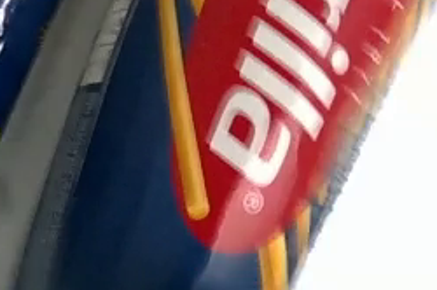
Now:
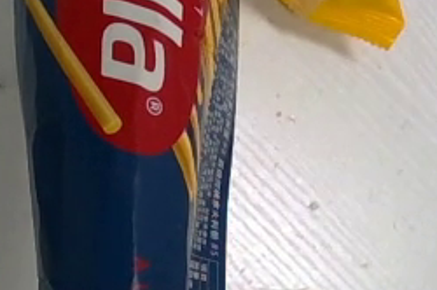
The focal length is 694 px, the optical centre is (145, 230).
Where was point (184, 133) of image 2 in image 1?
moved
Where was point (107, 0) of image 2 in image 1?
moved
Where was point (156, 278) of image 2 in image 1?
moved
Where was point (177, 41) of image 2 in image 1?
moved
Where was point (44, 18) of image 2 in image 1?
moved
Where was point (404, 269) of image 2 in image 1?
out of view
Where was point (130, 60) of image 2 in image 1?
moved
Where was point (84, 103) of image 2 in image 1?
moved
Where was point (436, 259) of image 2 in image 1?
out of view
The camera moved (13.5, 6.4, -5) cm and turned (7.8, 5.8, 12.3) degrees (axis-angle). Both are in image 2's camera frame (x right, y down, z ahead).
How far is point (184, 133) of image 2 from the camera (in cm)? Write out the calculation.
Match in image 1: it moved, so can't triangulate
Depth ≈ 12.6 cm
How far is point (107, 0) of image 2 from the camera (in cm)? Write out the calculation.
Match in image 1: it moved, so can't triangulate
Depth ≈ 12.0 cm
